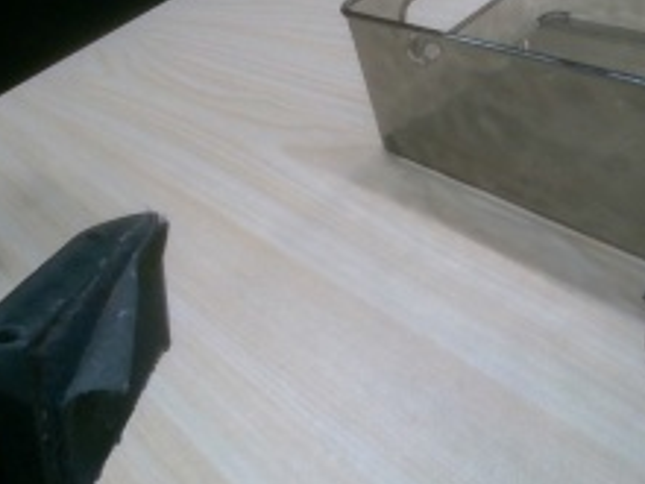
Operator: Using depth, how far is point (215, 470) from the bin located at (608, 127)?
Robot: The distance is about 17.0 cm.
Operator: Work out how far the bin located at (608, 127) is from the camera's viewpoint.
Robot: Its depth is about 19.6 cm.
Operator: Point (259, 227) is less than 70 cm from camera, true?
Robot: yep
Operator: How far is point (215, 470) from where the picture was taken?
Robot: About 21.8 cm.
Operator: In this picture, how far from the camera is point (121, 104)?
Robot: Close to 43.1 cm.
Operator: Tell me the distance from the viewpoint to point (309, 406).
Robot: That's 22.5 cm.
